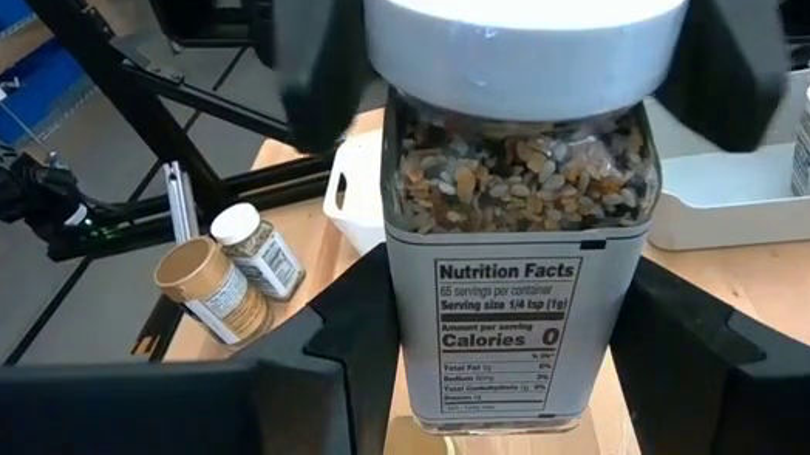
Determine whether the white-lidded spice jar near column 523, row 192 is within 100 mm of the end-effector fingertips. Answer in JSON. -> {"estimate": true}
